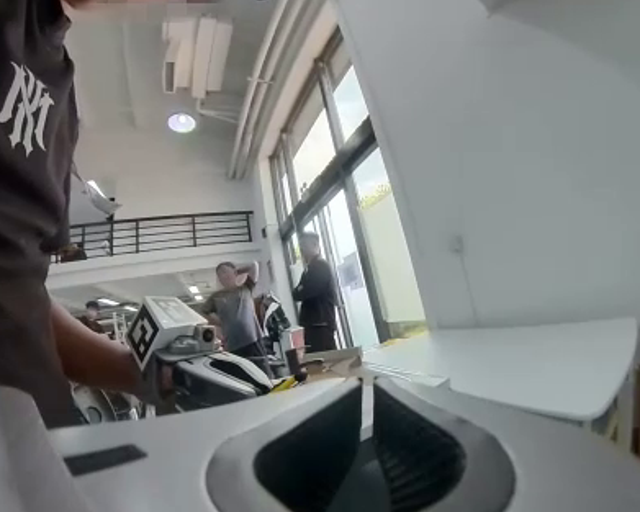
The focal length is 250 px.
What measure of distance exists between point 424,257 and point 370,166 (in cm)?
136.1

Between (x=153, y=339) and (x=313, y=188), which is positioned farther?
(x=313, y=188)

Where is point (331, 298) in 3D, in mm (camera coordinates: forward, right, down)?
(2211, 99, 384)

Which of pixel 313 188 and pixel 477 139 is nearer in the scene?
pixel 477 139

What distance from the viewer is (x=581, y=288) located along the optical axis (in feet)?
2.367

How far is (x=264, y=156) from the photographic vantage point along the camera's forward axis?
5.404 meters

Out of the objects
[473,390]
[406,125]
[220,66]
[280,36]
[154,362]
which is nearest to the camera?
[154,362]

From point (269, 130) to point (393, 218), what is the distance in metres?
3.645

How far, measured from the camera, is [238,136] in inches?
193.14

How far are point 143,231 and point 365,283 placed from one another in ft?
16.287

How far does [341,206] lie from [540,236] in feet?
7.784

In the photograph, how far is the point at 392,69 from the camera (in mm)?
1618

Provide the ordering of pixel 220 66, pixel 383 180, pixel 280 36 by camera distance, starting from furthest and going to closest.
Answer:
pixel 220 66 → pixel 280 36 → pixel 383 180

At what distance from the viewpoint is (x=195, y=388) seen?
0.240 metres

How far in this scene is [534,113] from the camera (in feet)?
2.679

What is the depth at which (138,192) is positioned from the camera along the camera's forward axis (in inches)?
193.26

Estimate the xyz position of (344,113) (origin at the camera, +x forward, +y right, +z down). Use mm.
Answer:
(2869, 269, -1808)

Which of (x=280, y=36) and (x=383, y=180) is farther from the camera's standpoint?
(x=280, y=36)

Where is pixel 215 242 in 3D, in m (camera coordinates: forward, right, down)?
(5.578, -2.404, -0.293)

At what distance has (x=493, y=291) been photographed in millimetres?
1142

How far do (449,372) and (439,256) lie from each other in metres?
0.907

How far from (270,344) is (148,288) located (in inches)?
128.58

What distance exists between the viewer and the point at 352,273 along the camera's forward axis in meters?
2.976
